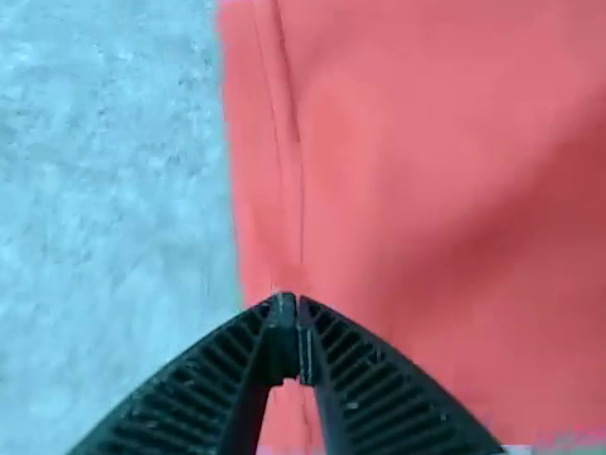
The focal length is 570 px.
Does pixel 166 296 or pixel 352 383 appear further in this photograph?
pixel 166 296

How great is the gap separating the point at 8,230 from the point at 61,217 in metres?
0.02

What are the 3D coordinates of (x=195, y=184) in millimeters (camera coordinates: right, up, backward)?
(-34, 13, -181)

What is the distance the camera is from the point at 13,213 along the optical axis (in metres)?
0.19

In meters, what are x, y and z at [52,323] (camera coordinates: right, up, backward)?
(-0.083, -0.032, -0.194)

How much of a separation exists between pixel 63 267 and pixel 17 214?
0.02 meters

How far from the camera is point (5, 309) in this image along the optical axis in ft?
0.65

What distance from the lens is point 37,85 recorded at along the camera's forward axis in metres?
0.19

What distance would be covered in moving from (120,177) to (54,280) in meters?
0.04

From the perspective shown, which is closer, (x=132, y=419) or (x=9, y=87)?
(x=132, y=419)

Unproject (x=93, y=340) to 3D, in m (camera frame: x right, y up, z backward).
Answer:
(-0.069, -0.037, -0.192)

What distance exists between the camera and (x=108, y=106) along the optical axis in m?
0.18

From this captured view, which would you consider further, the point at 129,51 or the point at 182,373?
the point at 129,51

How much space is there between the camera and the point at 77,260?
191mm

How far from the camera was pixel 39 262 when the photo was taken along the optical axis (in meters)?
0.19

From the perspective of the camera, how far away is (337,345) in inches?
4.32

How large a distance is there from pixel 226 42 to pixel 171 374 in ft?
0.36

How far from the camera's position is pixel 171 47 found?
178mm

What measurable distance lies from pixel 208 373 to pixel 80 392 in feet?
0.36

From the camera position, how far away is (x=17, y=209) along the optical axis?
0.19m
